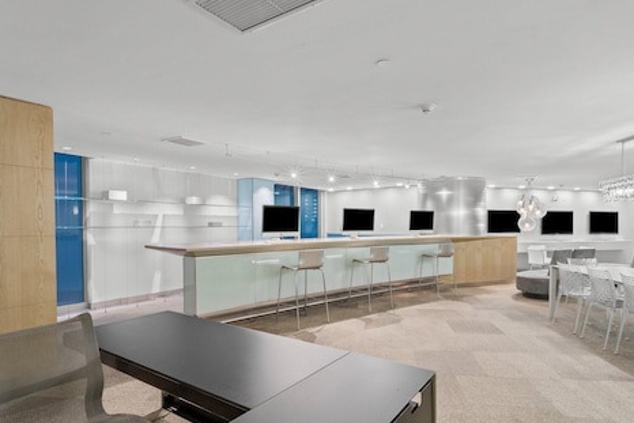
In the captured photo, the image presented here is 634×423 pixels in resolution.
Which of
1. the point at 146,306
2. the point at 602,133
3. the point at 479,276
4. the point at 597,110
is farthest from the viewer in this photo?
the point at 479,276

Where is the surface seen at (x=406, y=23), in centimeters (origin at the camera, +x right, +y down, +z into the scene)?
(55, -113, 220)

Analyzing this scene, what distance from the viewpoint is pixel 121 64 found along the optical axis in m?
2.89

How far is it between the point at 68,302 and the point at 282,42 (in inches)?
250

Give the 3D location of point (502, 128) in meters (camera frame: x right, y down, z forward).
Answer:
(2.36, -1.04, 4.39)

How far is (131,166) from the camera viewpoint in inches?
288

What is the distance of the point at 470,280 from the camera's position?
800 cm

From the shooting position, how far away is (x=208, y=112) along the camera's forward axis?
4.01 metres

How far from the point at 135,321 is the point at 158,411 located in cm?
73

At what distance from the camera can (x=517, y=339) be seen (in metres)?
4.14

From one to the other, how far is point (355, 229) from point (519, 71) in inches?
172

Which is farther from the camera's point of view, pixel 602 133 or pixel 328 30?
pixel 602 133

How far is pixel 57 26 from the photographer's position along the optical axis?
7.77 ft

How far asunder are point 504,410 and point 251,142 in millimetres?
4468

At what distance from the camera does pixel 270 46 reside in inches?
100

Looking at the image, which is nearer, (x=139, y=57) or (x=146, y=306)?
(x=139, y=57)

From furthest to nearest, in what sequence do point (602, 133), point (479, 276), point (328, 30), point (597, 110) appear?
point (479, 276), point (602, 133), point (597, 110), point (328, 30)

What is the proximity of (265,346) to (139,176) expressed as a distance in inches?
258

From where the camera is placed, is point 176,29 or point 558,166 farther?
point 558,166

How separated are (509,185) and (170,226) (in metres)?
9.01

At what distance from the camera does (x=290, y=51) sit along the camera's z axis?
2592 mm

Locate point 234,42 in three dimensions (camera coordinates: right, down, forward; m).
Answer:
(-0.53, -1.11, 2.51)

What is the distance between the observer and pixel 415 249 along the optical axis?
6.99 m
